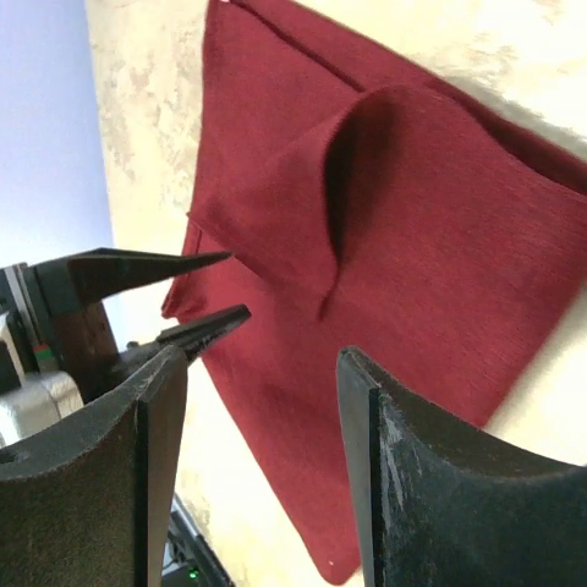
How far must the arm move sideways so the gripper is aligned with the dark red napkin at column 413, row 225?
Right: 5.9 cm.
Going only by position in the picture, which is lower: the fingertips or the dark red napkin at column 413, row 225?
The fingertips.
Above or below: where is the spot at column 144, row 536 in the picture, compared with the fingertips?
Below.
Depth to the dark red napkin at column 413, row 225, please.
Roughly 20.7 cm.
